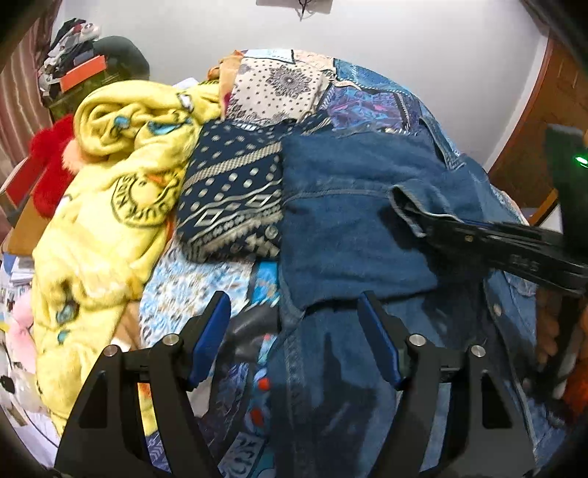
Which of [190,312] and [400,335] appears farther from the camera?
[190,312]

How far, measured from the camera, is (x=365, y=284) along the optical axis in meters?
0.181

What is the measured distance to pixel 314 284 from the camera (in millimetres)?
180

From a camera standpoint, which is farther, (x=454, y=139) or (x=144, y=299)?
(x=454, y=139)

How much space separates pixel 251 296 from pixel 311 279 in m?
0.066

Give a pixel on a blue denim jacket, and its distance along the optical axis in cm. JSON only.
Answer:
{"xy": [353, 228], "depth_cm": 20.1}

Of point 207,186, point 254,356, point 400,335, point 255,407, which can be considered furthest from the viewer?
point 207,186

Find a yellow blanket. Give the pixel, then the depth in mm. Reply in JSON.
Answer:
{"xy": [103, 206], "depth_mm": 197}

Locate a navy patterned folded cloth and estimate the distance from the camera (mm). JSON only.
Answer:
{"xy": [232, 206], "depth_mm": 218}

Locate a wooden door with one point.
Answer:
[551,110]

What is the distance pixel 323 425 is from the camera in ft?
0.386

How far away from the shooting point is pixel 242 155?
10.29 inches

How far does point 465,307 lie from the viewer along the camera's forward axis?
0.176 metres

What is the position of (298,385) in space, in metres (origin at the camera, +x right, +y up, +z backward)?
(0.003, -0.112, -0.144)

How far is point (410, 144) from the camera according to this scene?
26.1cm

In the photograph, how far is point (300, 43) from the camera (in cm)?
95.5

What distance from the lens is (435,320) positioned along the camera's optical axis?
6.55 inches

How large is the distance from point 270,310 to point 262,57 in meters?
0.542

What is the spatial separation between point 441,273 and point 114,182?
39.5 cm

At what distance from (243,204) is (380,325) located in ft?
0.594

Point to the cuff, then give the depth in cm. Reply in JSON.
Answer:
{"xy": [408, 200], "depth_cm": 18.6}

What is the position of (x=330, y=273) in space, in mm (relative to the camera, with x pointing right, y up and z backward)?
(29, -30, -184)

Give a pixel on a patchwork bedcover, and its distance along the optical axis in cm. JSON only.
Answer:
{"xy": [368, 103], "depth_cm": 46.0}
